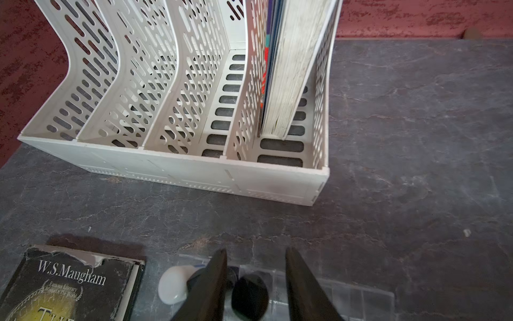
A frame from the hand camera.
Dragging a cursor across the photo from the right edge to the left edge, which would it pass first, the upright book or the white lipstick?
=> the upright book
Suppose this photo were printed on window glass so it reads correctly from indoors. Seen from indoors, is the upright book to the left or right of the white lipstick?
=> right
